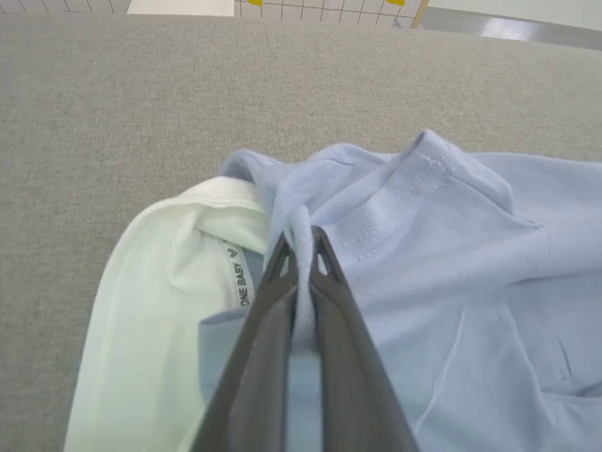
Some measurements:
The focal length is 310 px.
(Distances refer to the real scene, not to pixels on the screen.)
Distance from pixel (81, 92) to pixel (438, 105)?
~26.6 cm
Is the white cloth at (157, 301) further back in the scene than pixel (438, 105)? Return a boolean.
false
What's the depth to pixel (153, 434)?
~12.3 cm
